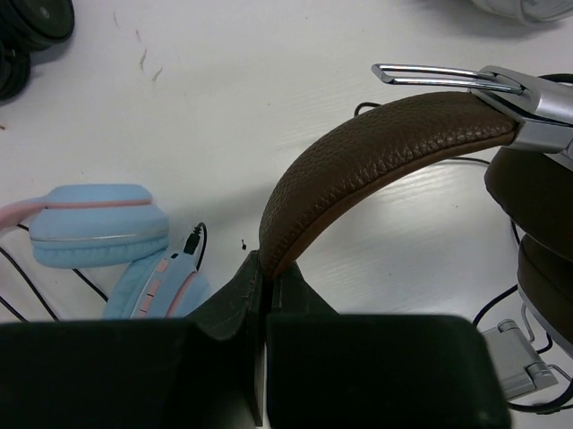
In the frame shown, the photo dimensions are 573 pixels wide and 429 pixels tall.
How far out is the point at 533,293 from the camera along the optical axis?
6.29 inches

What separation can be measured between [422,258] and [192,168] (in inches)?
8.50

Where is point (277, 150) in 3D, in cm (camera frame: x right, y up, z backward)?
(-1.0, 5.5, -30.2)

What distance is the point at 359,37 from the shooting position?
0.307 meters

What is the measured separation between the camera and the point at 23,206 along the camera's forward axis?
9.52 inches

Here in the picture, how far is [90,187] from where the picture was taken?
0.747 feet

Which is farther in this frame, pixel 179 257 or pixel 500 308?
pixel 500 308

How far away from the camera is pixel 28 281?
0.931 feet

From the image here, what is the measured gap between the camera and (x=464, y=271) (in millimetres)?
314

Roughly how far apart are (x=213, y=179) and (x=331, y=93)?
4.98 inches

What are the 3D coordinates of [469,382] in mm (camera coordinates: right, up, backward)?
(15, -14, -29)

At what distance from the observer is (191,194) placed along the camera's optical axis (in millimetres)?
296

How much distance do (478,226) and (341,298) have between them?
14.0 centimetres

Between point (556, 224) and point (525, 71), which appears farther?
point (525, 71)

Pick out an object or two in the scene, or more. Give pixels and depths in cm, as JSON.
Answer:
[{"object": "brown headband", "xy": [376, 144], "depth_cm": 9.5}]

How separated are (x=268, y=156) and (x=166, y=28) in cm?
13.9

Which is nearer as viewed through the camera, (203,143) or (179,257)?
(179,257)

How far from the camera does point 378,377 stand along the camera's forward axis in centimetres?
3.0
